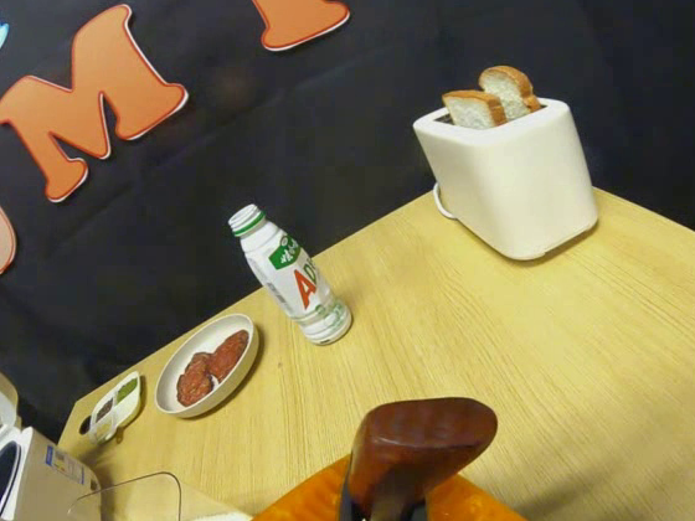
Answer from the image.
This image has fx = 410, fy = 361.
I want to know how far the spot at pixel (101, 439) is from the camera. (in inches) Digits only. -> 21.7
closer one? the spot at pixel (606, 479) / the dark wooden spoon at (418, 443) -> dark wooden spoon at (418, 443)
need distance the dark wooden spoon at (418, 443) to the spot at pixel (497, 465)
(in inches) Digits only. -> 8.6
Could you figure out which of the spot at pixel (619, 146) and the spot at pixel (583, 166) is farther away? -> spot at pixel (619, 146)
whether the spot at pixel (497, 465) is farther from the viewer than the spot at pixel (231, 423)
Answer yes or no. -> no
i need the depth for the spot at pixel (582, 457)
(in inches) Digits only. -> 7.9
